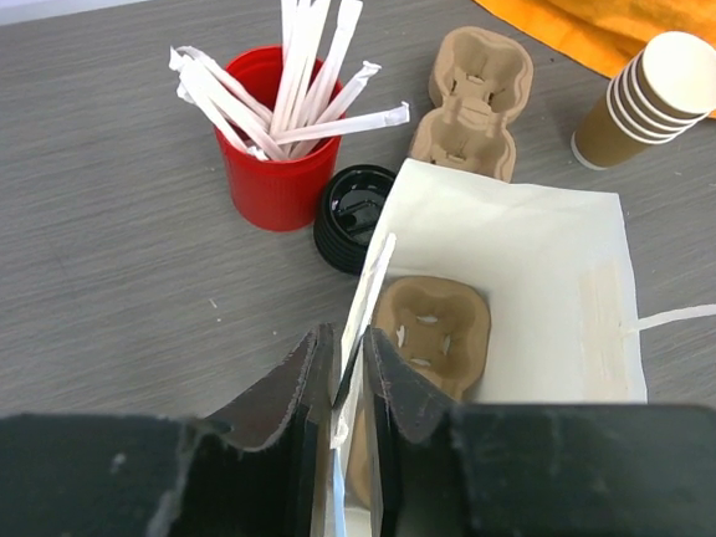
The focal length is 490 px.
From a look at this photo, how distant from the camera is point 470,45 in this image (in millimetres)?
542

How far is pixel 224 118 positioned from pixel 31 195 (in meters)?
0.260

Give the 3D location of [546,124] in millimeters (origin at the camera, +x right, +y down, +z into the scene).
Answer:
(230, -175, 594)

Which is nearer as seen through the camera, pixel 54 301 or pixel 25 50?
pixel 54 301

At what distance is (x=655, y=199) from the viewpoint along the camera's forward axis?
588 millimetres

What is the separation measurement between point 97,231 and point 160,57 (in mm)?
213

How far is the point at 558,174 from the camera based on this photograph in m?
0.578

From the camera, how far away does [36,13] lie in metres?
0.547

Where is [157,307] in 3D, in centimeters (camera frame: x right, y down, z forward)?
(-19.5, 3.8, 47.3)

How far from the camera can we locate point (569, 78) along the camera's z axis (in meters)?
0.618

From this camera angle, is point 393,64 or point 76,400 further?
point 393,64

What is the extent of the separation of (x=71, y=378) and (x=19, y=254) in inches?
5.27

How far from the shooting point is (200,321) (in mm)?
475

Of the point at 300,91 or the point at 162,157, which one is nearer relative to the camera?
the point at 300,91

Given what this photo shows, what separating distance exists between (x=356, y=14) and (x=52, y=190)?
13.92 inches

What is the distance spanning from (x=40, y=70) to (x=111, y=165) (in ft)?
0.455

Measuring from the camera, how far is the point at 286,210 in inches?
18.13

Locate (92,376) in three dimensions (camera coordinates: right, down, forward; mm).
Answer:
(-247, 100, 449)

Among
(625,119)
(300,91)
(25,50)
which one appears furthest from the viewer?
(25,50)

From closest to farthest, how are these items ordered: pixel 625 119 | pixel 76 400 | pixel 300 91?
1. pixel 300 91
2. pixel 76 400
3. pixel 625 119

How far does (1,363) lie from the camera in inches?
17.35

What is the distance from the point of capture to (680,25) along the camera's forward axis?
57.5 centimetres

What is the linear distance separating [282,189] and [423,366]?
20.8 centimetres
